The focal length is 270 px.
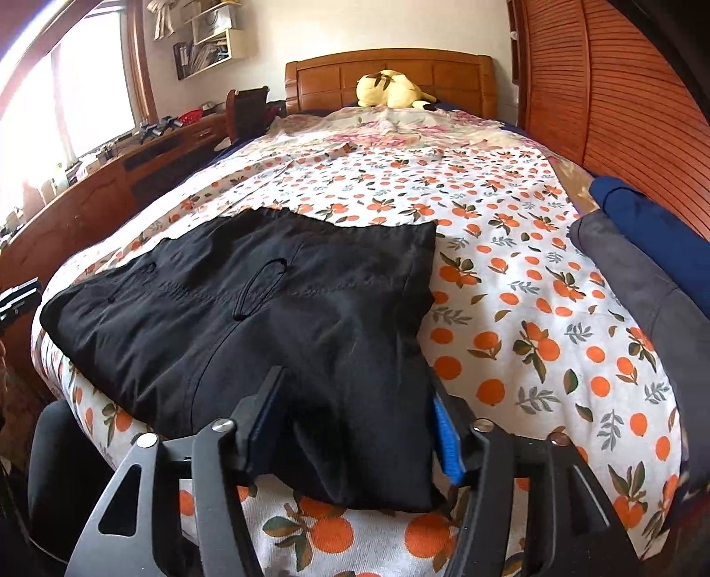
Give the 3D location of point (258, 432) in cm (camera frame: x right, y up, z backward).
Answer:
(-2.9, -4.0, -7.4)

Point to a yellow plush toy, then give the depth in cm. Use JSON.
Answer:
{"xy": [391, 91], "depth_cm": 121.5}

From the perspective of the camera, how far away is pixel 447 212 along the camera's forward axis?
1.233ft

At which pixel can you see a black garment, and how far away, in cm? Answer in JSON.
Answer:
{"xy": [266, 311], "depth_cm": 19.3}

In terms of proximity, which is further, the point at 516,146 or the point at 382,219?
the point at 516,146

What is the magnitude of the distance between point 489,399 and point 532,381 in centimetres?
4.1

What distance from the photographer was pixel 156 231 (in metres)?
0.471

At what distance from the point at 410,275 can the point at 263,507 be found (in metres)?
0.206

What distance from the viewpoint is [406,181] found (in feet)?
1.620

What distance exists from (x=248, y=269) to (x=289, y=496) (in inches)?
8.08

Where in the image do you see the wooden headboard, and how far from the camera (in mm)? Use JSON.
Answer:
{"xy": [337, 76], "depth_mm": 1352}

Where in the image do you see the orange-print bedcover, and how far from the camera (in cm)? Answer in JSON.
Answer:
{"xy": [533, 311], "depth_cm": 21.5}

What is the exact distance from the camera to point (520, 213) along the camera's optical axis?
0.365 meters

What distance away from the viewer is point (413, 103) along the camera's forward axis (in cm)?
123.4

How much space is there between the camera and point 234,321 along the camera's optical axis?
19.8 cm

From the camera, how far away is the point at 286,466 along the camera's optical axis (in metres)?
0.116

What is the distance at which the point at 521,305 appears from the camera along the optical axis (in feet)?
0.724

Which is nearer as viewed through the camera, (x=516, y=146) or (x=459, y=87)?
(x=516, y=146)

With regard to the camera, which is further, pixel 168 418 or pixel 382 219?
pixel 382 219

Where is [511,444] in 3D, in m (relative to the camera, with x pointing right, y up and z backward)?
(0.047, -0.042, -0.063)

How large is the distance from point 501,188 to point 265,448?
54.2cm

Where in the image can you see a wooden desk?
(89, 200)
